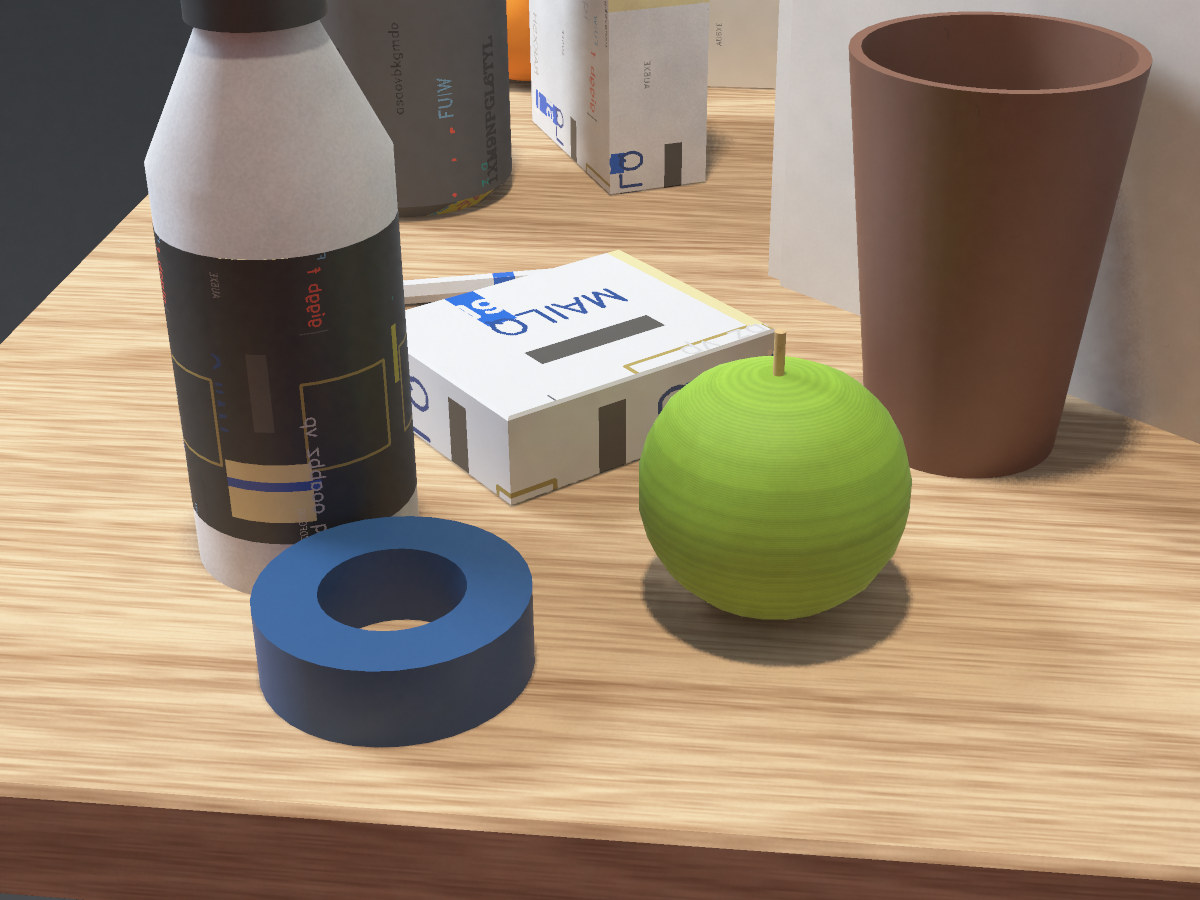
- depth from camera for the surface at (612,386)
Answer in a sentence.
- Relative to the camera, the surface at (612,386) sits at a depth of 44.0cm.
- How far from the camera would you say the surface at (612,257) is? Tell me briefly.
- The surface at (612,257) lies at roughly 51.3cm from the camera.
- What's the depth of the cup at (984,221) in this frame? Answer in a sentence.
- Relative to the camera, the cup at (984,221) sits at a depth of 40.5cm.
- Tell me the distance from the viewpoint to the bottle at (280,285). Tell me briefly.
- From the lens, the bottle at (280,285) is about 36.2cm away.
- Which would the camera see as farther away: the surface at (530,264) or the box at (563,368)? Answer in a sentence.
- Of the surface at (530,264) and the box at (563,368), the camera is farther from the surface at (530,264).
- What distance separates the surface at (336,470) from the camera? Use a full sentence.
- The distance between the camera and the surface at (336,470) comes out to 38.7cm.
